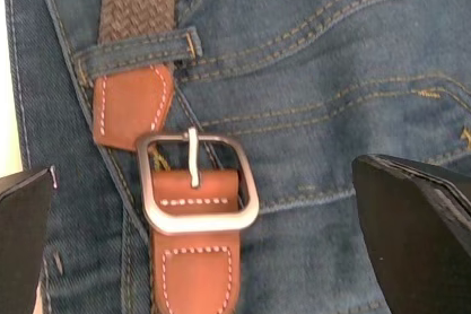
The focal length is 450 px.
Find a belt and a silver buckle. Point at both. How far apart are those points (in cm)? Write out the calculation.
Belt: at (194, 217), depth ≈ 14.1 cm
Silver buckle: at (169, 225), depth ≈ 13.8 cm
Difference across the image ≈ 0.8 cm
Depth difference = 14.1 - 13.8 = 0.3 cm
Straight-line distance = √(difference across the image² + depth difference²) = √(0.8² + 0.3²) = 0.9 cm
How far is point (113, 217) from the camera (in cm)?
16.2
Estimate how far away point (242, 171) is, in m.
0.153
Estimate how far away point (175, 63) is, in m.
0.171
